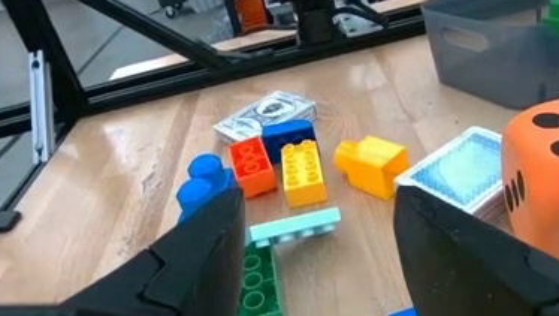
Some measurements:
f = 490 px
the spot at 473,279 depth: 7.4cm
the spot at 453,44 observed depth: 45.1cm
distance between the spot at 453,44 and the spot at 444,186: 17.5cm
Euclidean distance the spot at 72,226 to the spot at 473,279: 44.1cm
